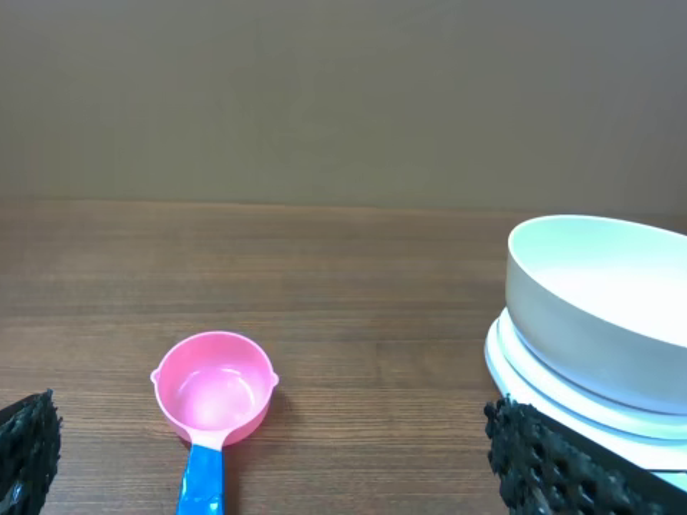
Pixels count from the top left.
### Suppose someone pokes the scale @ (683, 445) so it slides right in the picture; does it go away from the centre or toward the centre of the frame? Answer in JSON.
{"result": "away from the centre"}

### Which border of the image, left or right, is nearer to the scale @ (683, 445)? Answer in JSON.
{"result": "right"}

